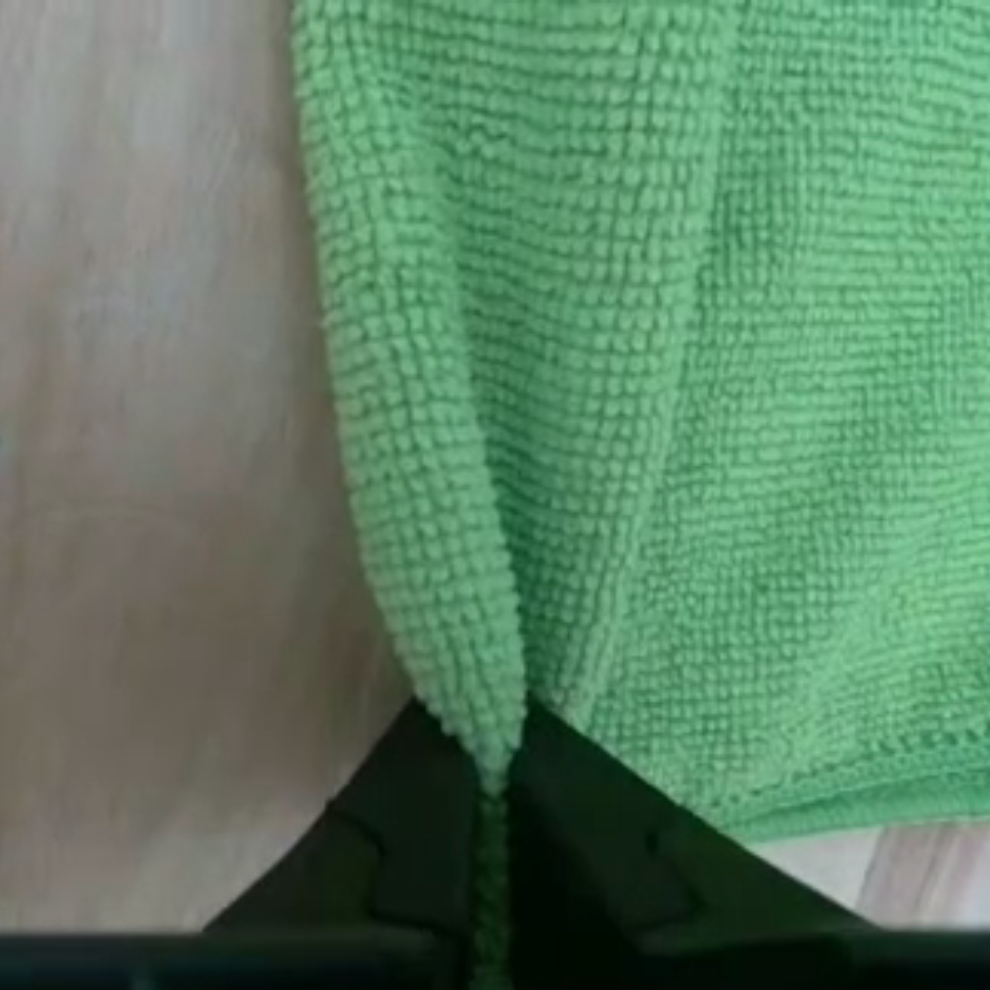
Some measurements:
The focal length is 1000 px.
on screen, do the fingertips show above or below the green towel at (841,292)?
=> below
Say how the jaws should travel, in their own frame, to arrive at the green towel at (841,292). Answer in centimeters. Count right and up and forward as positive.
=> [4.2, 4.6, 2.1]
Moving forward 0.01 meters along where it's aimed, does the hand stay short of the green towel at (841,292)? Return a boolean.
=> true
